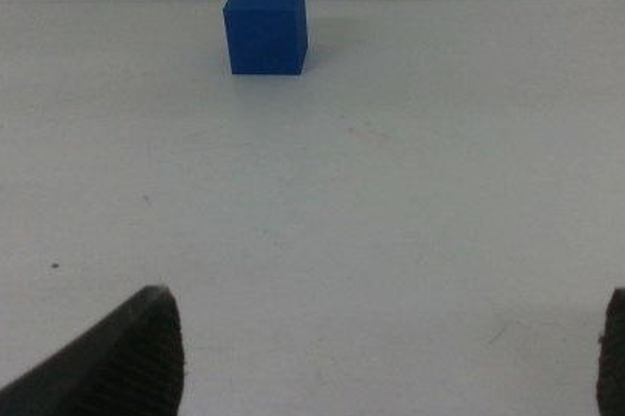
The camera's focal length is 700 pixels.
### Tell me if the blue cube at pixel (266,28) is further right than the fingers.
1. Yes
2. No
2.

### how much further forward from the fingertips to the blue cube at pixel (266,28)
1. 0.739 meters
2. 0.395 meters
2.

